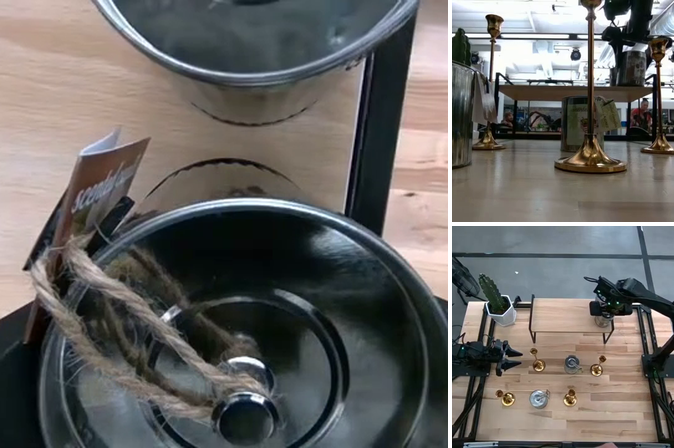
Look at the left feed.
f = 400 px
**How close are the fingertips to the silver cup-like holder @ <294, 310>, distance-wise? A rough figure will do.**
My estimate: 0.03 meters.

